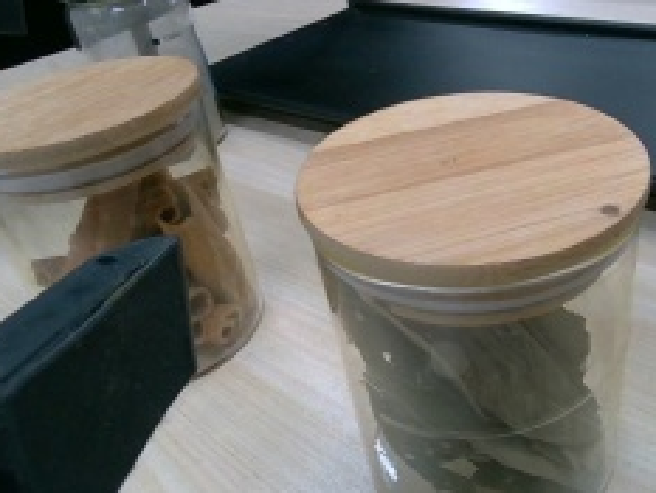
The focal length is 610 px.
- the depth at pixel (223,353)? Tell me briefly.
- The camera is 22.5 cm from pixel (223,353).
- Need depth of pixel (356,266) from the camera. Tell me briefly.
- Roughly 11.7 cm.
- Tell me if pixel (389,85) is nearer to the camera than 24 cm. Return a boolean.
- false
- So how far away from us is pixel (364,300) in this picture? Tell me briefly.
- Around 12.2 cm.
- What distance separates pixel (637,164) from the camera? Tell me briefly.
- It's 12.0 cm away.
